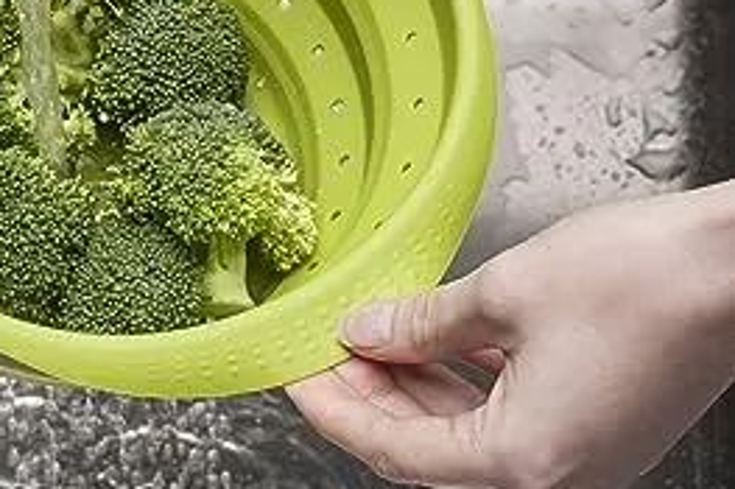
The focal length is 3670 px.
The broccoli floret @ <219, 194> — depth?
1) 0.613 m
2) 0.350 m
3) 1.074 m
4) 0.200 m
3
